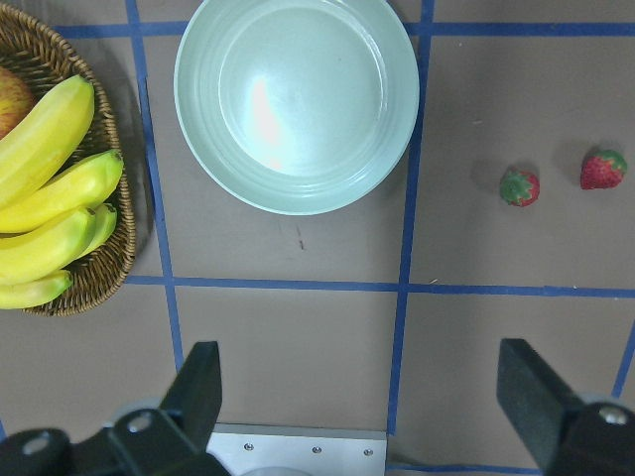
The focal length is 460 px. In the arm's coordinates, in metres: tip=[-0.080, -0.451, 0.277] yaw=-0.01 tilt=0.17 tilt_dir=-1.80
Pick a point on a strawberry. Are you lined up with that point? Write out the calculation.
Strawberry: at (605, 168)
Spot straight below the gripper: (356, 170)
Error right in the image ≈ 0.206 m
Error up in the image ≈ 0.002 m
Image right, in the arm's axes = (cos(yaw), sin(yaw)) = (cos(-0.01), sin(-0.01)) = (1.000, -0.010)
Image up, in the arm's axes = (-sin(yaw), cos(yaw)) = (0.010, 1.000)
Move = error right × image right + error up × image up = 0.206 × (1.000, -0.010) + 0.002 × (0.010, 1.000) = (0.206, 0.000) m
New position = tip + move = (-0.080, -0.451) + (0.206, 0.000) = (0.126, -0.451) m
Length of the move = √(0.206² + 0.000²) = 0.206 m
Lined up (within 0.02 m)? 0.206 ≥ 0.02, so no
